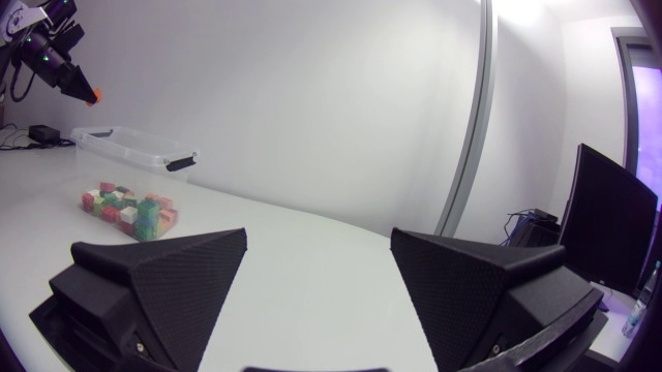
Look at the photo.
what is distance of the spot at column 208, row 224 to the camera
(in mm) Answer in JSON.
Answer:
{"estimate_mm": 508}
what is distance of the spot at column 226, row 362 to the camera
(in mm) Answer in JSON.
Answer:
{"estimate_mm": 191}
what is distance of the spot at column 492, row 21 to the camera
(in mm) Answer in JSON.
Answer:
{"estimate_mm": 510}
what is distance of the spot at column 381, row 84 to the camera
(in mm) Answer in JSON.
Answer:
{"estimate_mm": 784}
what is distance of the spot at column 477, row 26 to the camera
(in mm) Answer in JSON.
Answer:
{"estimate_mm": 782}
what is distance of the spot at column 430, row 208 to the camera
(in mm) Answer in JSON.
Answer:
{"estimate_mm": 914}
